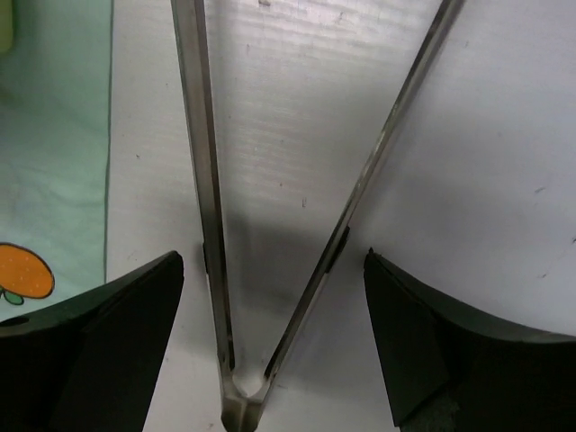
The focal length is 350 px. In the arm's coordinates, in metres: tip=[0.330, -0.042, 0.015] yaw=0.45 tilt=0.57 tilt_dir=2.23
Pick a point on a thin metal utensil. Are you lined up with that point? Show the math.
Thin metal utensil: at (243, 409)
Spot straight below the gripper: (275, 256)
Error right in the image ≈ -0.018 m
Error up in the image ≈ -0.095 m
Image right, in the arm's axes = (cos(yaw), sin(yaw)) = (cos(0.45), sin(0.45)) = (0.900, 0.435)
Image up, in the arm's axes = (-sin(yaw), cos(yaw)) = (-0.435, 0.900)
Move = error right * image right + error up * image up = -0.018 * (0.900, 0.435) + (-0.095) * (-0.435, 0.900) = (0.025, -0.093) m
New position = tip + move = (0.330, -0.042) + (0.025, -0.093) = (0.355, -0.135) m
Distance to move = sqrt(0.025^2 + (-0.093)^2) = 0.096 m
Lined up (within 0.02 m)? 0.096 >= 0.02, so no
